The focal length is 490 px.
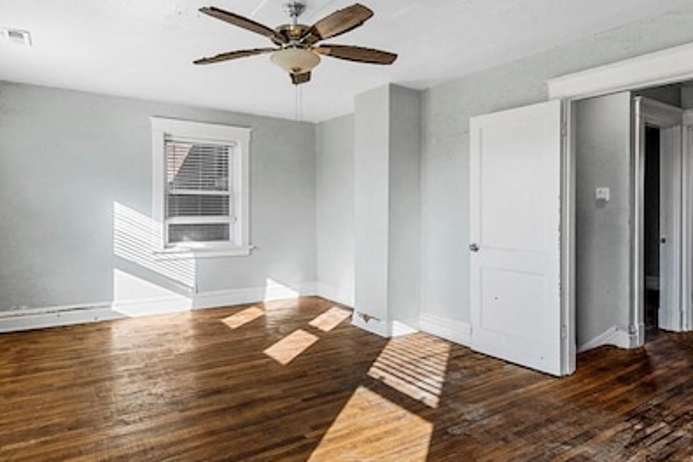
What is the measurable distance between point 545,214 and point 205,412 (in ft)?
8.89

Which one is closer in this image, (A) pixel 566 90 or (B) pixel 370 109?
(A) pixel 566 90

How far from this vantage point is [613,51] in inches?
124

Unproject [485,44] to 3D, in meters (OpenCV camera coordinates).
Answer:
(1.03, -1.39, 3.48)

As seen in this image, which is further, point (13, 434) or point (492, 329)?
point (492, 329)

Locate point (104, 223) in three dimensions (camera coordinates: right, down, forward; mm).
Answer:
(-2605, -106, 5321)

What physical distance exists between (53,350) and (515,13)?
4506mm

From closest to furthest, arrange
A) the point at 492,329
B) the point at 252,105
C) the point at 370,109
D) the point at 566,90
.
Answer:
the point at 566,90 → the point at 492,329 → the point at 370,109 → the point at 252,105

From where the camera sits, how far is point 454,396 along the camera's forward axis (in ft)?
10.7

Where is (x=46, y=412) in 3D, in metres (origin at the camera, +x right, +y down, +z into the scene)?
(-1.83, 1.09, 3.11)

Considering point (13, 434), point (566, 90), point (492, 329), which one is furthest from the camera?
point (492, 329)

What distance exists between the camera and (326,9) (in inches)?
111

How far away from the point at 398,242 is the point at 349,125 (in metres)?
2.06

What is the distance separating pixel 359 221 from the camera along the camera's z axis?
5062 millimetres

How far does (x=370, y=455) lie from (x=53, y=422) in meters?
1.88

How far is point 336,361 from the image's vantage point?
4.02 meters

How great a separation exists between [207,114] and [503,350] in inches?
168

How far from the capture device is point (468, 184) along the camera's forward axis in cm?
433

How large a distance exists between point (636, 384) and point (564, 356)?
48 centimetres

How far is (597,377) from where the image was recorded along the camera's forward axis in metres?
3.59

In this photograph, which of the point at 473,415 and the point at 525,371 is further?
the point at 525,371

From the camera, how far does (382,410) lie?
3.08 meters

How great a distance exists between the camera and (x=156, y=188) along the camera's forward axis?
558 cm
